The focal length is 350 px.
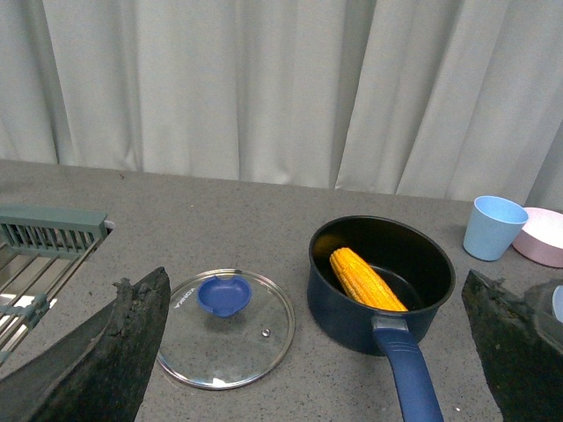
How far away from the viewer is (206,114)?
2.148 feet

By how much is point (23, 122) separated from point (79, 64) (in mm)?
199

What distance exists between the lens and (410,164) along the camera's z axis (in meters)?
0.676

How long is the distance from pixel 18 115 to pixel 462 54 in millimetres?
820

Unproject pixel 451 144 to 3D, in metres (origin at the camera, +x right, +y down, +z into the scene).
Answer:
(0.314, -0.133, 0.643)

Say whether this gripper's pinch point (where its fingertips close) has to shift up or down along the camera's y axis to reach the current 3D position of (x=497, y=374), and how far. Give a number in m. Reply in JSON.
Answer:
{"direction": "down", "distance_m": 0.019}

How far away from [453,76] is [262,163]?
371 millimetres

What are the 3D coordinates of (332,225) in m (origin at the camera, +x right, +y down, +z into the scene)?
(0.068, 0.012, 0.466)

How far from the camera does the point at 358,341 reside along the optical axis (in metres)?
0.386

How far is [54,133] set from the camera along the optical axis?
0.729 m

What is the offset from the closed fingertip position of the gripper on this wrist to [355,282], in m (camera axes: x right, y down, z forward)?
(0.079, 0.060, 0.315)

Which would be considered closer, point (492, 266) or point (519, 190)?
point (492, 266)

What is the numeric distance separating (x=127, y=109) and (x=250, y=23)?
0.292 meters

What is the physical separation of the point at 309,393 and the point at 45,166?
713 millimetres

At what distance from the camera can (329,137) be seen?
65.7cm

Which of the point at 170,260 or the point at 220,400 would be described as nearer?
the point at 220,400

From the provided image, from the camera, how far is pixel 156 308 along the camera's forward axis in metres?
0.087

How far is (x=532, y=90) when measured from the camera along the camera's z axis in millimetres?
590

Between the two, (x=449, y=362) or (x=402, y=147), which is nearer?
(x=449, y=362)

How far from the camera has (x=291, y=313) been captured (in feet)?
1.435

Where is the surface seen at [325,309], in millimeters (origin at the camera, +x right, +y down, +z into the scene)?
(50, 104, 395)

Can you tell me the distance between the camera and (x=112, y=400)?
0.072 m

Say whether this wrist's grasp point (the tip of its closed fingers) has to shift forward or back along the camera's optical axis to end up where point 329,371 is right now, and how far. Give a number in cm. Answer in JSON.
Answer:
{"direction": "forward", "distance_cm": 27.8}

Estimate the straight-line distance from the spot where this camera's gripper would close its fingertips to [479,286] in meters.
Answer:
0.043

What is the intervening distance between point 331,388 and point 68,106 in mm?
669

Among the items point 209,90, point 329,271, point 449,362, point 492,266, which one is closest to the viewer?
point 449,362

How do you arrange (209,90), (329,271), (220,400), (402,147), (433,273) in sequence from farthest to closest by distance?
(402,147) → (209,90) → (329,271) → (433,273) → (220,400)
